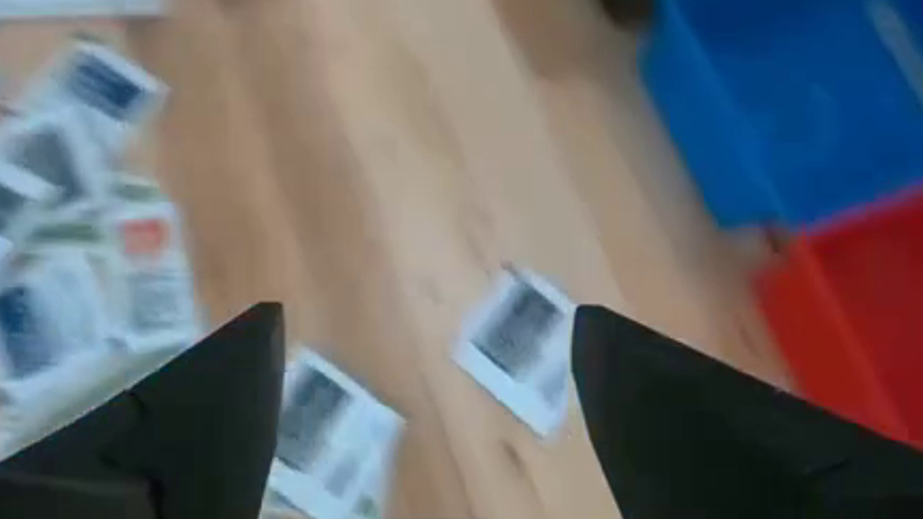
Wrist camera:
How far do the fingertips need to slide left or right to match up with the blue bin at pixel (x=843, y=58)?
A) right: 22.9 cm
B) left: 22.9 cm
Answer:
A
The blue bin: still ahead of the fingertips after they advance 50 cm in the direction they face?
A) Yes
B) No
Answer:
B
